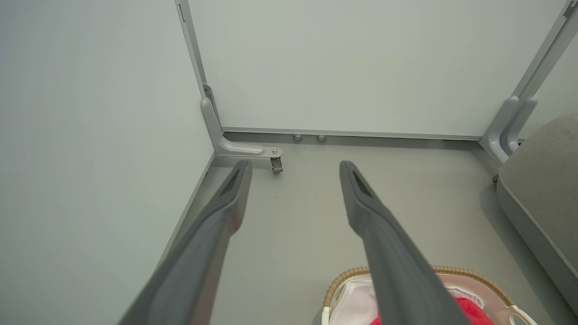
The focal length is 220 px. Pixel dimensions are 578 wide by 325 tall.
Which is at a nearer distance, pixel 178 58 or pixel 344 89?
pixel 178 58

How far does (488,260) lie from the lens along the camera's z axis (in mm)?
537

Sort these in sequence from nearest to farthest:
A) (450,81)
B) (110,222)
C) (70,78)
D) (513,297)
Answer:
(70,78)
(110,222)
(513,297)
(450,81)

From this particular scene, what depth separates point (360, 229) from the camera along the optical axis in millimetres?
94

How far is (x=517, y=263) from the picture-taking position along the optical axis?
524mm

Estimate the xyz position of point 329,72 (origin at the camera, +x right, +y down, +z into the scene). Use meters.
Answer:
(0.123, -0.308, 0.682)

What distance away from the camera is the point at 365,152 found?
877 millimetres

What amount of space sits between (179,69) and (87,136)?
29.1 cm

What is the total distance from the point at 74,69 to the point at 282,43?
51.2 cm

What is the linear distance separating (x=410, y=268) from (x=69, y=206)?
369 mm

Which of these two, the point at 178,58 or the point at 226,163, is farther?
the point at 226,163

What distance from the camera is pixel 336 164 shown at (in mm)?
802

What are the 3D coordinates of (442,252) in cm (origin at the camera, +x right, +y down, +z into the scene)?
(40.0, 21.4, 56.0)

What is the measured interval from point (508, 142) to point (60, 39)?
1.174m

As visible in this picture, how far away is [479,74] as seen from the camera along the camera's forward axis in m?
0.647

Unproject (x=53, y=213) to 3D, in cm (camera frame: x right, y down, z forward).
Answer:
(-27.8, 5.0, 23.8)

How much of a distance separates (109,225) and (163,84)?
29.3 centimetres

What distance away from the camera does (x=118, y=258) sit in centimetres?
34.0

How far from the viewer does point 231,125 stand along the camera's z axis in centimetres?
84.4

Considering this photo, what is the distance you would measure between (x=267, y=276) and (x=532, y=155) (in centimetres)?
70.4

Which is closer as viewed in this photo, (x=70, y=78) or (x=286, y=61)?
(x=70, y=78)

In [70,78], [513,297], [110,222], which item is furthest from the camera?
[513,297]

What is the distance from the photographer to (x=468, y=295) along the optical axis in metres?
0.378
